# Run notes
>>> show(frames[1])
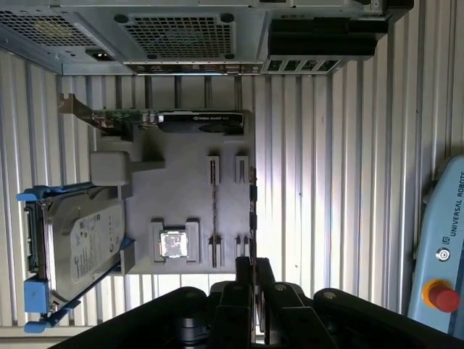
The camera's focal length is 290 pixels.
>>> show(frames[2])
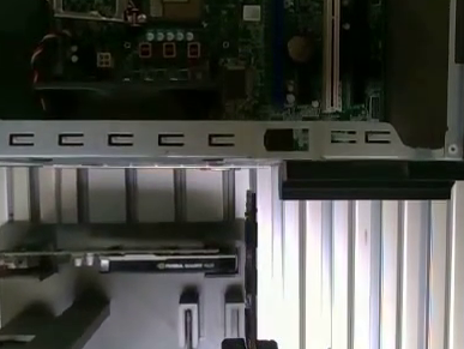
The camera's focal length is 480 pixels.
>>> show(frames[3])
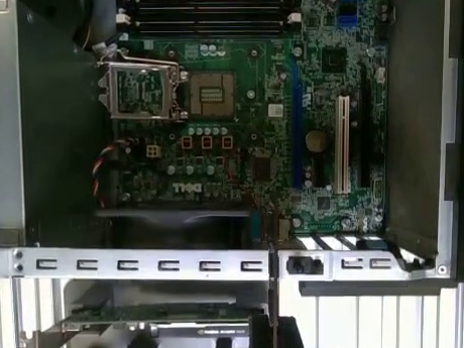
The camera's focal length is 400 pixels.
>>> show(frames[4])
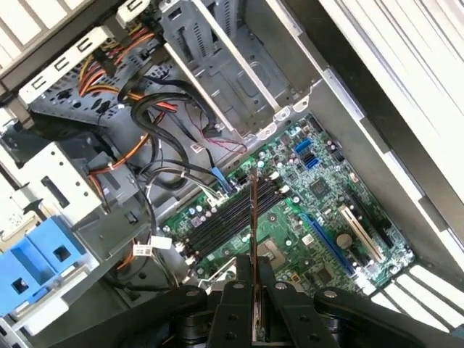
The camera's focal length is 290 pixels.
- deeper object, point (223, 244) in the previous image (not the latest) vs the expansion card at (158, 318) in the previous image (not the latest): the expansion card at (158, 318) in the previous image (not the latest)
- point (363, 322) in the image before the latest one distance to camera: 37.4 cm
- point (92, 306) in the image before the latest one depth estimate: 34.5 cm
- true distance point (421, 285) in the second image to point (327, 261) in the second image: 8.0 cm
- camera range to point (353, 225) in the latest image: 35.8 cm
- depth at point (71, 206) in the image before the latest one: 28.7 cm
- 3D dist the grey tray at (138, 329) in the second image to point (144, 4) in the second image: 25.3 cm
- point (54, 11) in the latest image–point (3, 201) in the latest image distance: 15.0 cm
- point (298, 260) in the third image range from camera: 20.9 cm
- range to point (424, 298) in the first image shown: 35.6 cm
